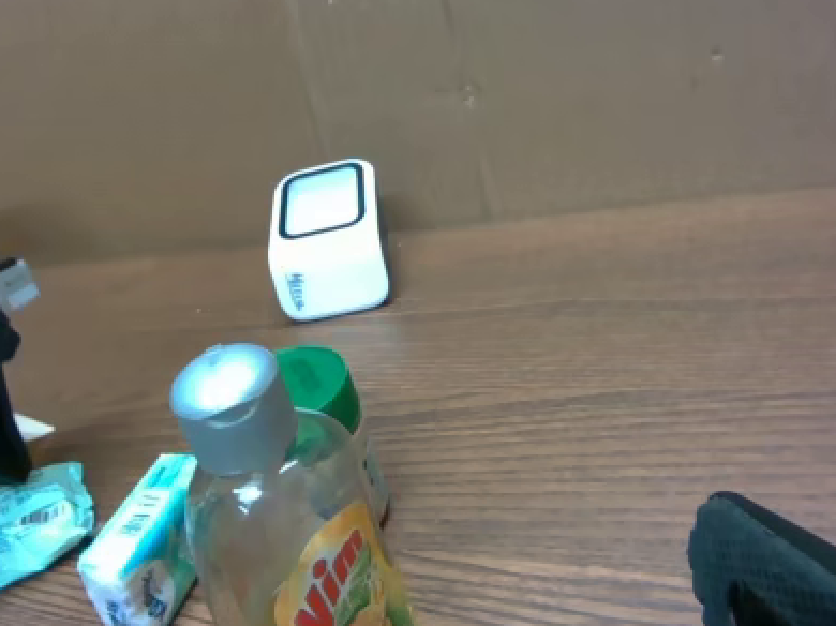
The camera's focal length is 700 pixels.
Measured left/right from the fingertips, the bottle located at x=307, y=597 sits 16 millimeters left.
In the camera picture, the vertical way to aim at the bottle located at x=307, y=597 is down.
